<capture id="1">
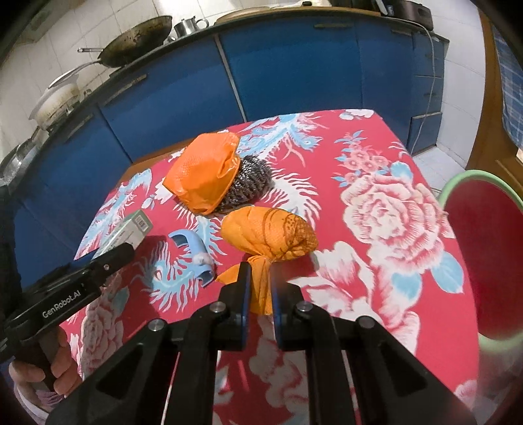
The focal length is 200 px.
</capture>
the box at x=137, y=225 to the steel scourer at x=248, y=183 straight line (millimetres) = 121
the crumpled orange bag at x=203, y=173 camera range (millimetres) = 202
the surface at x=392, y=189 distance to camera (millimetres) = 172
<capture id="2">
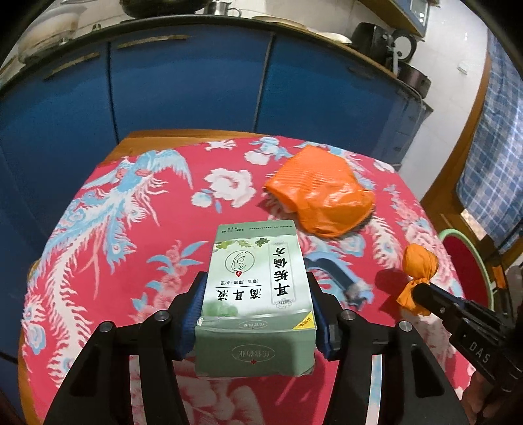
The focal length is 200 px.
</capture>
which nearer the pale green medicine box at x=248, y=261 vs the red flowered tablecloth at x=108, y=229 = pale green medicine box
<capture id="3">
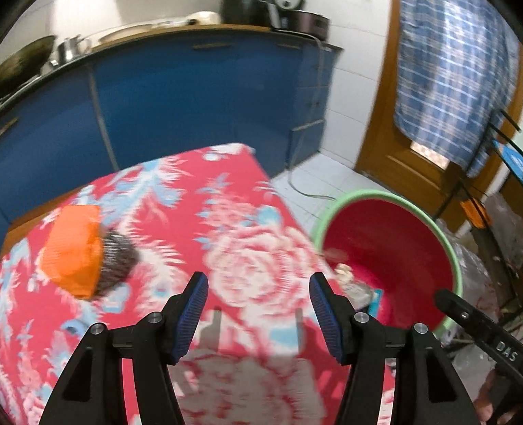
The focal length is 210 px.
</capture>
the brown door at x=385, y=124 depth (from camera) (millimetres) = 1018
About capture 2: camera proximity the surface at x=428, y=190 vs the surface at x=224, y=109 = surface at x=224, y=109
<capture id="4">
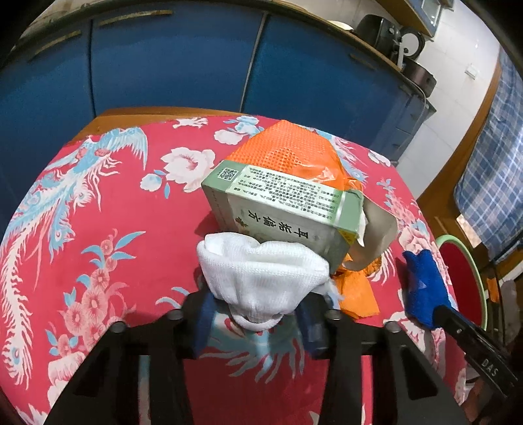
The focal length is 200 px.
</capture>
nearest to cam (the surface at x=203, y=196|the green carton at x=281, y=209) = green carton at x=281, y=209
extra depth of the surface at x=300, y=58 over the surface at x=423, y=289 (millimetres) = 267
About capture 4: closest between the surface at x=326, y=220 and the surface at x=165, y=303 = surface at x=326, y=220
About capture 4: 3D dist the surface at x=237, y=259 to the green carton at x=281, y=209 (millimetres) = 30
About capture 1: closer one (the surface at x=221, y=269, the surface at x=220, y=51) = surface at x=221, y=269
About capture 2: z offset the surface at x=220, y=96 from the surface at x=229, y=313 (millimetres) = 340
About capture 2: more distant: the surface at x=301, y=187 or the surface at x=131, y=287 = surface at x=301, y=187
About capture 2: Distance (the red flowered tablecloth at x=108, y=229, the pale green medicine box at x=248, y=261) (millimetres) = 162
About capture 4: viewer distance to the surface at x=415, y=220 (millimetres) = 234
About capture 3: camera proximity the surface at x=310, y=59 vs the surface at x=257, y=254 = surface at x=257, y=254
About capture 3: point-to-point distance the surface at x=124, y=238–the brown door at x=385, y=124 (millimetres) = 1328
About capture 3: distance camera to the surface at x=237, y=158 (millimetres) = 330
